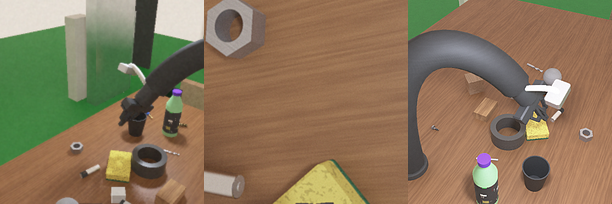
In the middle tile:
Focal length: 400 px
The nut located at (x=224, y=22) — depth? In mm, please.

around 301 millimetres

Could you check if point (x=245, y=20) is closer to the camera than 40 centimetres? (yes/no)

yes

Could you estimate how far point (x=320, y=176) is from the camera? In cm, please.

around 25.3 centimetres

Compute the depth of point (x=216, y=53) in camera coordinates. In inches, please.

around 12.4 inches

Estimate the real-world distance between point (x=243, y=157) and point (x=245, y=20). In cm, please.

around 10.3 centimetres

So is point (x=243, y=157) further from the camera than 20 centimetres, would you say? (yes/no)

yes

